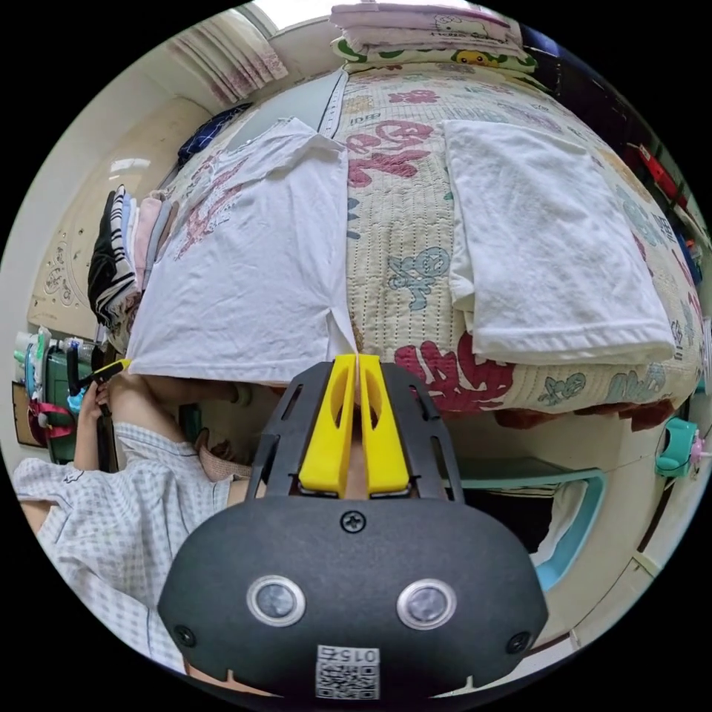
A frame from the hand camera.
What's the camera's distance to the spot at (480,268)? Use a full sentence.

The distance between the lens and the spot at (480,268) is 19.2 cm.

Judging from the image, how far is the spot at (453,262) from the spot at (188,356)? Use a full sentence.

From the spot at (453,262) to the spot at (188,356) it is 48.4 cm.

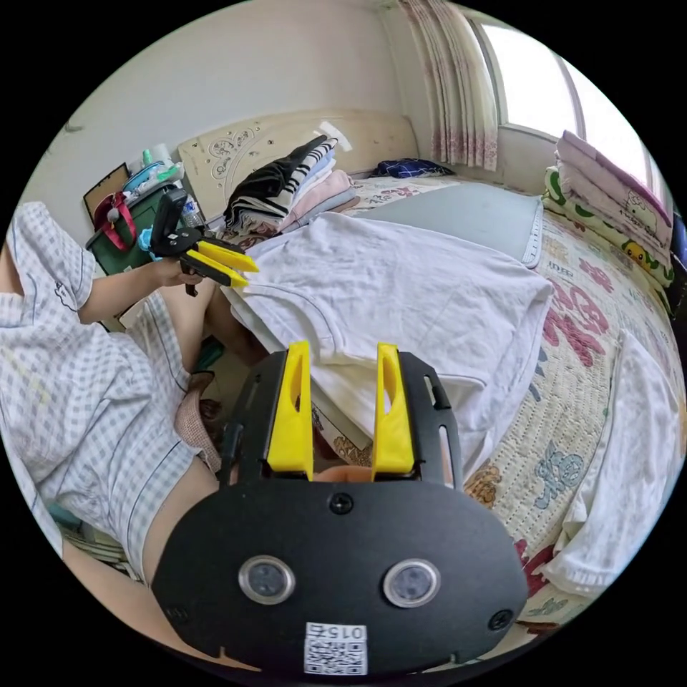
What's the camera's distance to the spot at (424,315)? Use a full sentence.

The distance between the lens and the spot at (424,315) is 28.3 cm.

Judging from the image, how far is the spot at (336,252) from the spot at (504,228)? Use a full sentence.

From the spot at (336,252) to the spot at (504,228) it is 53.6 cm.

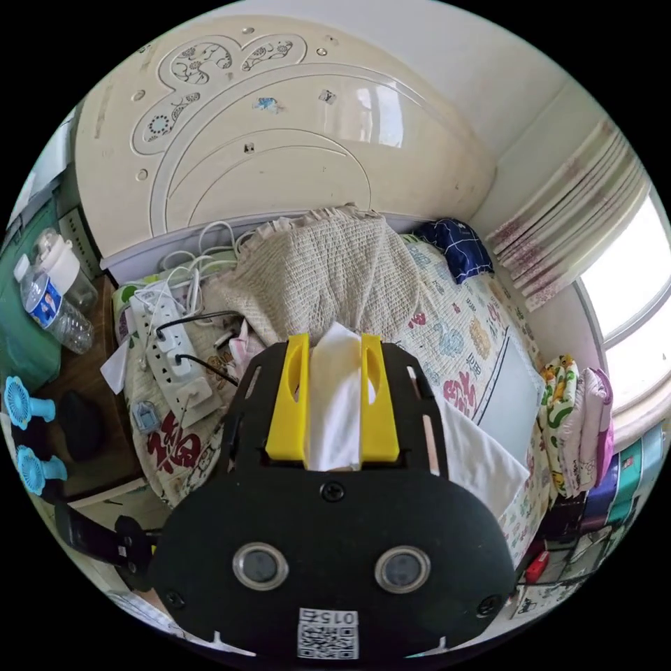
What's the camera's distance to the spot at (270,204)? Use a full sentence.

The distance between the lens and the spot at (270,204) is 51.5 cm.

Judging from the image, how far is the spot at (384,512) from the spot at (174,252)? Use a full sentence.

From the spot at (384,512) to the spot at (174,252) it is 69.5 cm.

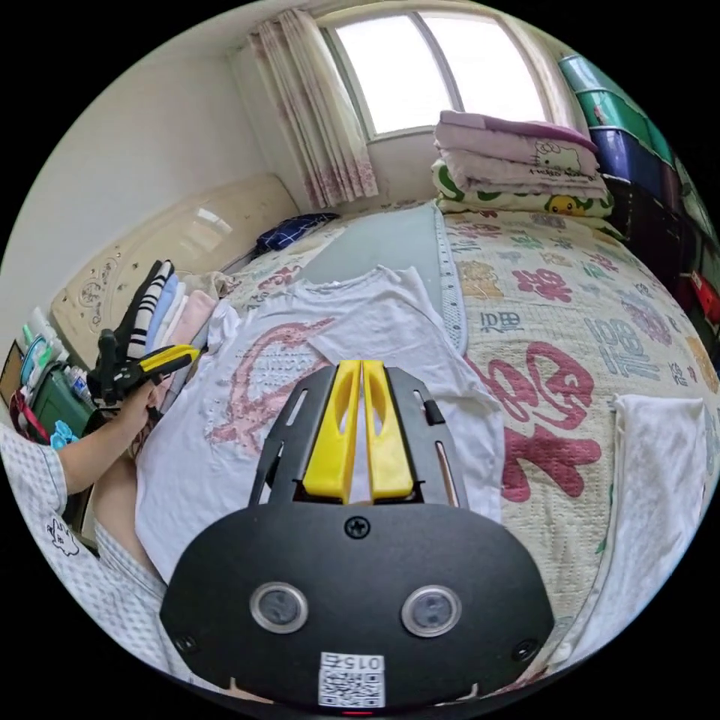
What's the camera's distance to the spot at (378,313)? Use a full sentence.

The distance between the lens and the spot at (378,313) is 44.4 cm.

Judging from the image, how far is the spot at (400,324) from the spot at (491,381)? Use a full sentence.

From the spot at (400,324) to the spot at (491,381) it is 19.6 cm.

